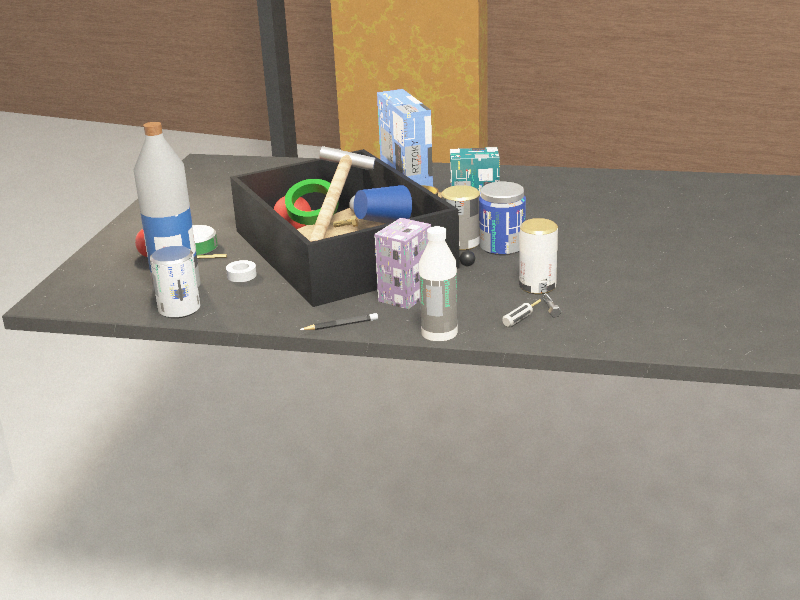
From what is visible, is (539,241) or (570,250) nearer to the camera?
(539,241)

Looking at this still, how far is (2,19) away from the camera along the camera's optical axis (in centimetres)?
590.1

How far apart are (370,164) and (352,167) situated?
0.402 ft

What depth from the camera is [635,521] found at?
8.835 ft

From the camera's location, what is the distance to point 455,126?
12.906 feet

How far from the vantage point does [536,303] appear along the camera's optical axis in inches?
72.10

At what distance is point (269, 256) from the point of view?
80.21 inches

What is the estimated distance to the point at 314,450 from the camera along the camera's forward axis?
9.931 ft

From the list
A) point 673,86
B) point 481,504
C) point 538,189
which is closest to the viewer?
point 538,189

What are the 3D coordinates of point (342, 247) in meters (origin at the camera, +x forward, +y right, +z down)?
(1.860, -0.101, -0.092)

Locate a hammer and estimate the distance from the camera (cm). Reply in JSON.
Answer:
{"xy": [337, 184], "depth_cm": 205.6}

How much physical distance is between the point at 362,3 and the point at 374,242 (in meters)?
2.14

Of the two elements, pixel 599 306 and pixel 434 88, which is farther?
pixel 434 88

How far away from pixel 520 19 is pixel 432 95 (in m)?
1.01

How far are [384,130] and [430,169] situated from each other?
0.15 m

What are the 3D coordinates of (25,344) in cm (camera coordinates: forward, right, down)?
(365.9, -129.0, 15.3)

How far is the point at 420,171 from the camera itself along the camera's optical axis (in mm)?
2185

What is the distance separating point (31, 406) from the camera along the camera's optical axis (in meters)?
3.30
